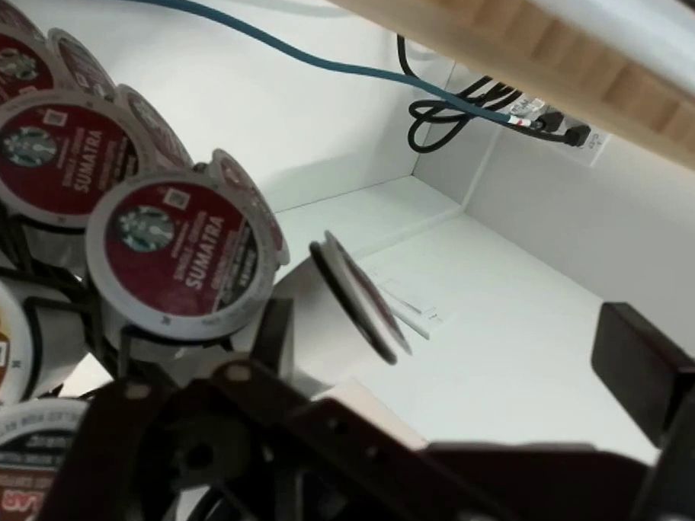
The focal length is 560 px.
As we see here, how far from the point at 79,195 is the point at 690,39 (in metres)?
0.165

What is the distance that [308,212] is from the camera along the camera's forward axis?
71.6cm

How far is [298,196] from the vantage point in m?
0.697

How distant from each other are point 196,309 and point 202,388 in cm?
4.0

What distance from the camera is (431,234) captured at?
80.3 centimetres

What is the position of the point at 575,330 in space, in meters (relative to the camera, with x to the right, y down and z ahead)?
(0.289, 0.088, 0.713)

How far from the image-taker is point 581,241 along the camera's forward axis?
793 millimetres

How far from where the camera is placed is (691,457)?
8.5cm

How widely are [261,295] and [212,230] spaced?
24 mm

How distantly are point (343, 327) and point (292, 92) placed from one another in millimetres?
449

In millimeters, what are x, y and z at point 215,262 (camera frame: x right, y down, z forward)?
(-37, 1, 157)

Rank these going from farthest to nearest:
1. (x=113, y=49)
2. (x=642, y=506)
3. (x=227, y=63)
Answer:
(x=227, y=63)
(x=113, y=49)
(x=642, y=506)

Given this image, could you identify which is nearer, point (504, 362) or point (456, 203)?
point (504, 362)

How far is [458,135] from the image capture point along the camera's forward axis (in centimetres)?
84.7

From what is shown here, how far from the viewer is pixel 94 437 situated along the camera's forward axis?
9.3 cm

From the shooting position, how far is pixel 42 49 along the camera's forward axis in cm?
20.6

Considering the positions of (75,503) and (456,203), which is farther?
(456,203)

